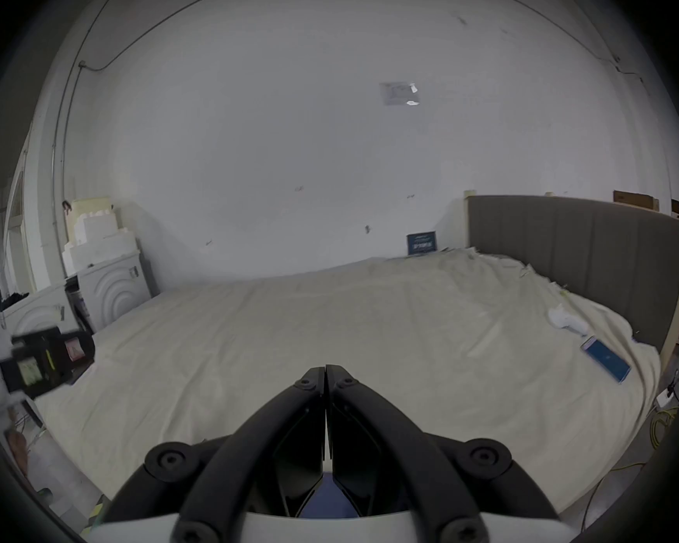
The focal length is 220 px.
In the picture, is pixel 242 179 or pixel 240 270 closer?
pixel 242 179

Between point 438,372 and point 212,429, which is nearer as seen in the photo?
point 212,429

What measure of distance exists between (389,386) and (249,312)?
0.58 metres

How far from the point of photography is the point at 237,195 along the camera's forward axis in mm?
1176

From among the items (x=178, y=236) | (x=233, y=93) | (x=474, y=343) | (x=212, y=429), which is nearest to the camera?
(x=212, y=429)

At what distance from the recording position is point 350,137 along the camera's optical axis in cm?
108.4

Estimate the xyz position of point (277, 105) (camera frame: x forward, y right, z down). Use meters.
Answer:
(1.021, -0.353, -0.970)

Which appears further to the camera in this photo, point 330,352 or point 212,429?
point 330,352

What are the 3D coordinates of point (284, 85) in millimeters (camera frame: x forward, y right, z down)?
(979, -312, -1109)

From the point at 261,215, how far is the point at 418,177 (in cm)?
93.3

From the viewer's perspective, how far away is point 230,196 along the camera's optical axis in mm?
1176

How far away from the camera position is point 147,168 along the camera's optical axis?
42.76 inches

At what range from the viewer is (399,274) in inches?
36.00

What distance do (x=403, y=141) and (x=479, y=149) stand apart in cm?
52.1

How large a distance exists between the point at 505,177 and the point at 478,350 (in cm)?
133.3

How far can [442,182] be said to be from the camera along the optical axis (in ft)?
3.75

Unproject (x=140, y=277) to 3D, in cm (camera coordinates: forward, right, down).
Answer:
(114.6, -140.5, 4.2)

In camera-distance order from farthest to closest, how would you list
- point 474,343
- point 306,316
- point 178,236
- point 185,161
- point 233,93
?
point 178,236 > point 185,161 > point 233,93 > point 306,316 > point 474,343

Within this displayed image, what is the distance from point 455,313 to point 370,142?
1.00 meters

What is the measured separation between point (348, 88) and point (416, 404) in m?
1.45

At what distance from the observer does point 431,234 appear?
1231mm

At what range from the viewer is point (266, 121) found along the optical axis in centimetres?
105.0

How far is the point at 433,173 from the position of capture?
1132 mm
